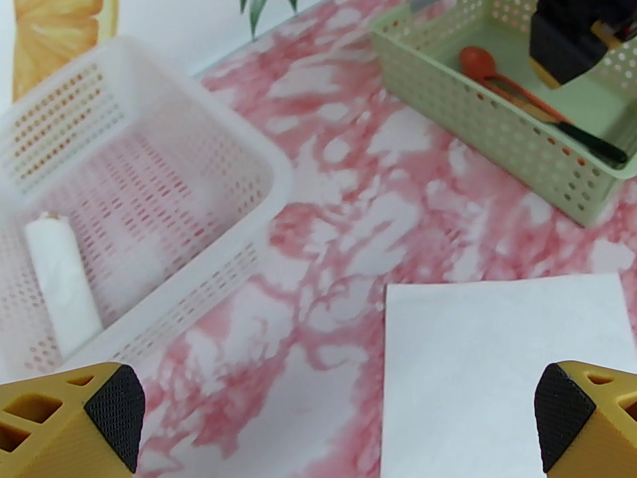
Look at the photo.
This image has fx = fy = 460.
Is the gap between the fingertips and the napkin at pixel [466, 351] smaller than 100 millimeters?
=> No
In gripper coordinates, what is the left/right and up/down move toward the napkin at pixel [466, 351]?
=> 105 millimeters to the right / 171 millimeters down
